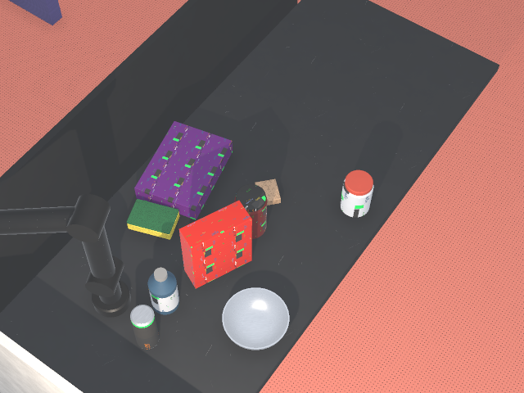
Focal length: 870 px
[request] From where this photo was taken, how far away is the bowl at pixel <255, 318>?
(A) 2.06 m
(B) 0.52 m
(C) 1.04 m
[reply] A
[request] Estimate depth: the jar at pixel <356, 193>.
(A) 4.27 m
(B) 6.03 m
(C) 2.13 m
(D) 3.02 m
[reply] C
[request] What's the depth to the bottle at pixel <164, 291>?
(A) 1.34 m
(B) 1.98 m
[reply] B
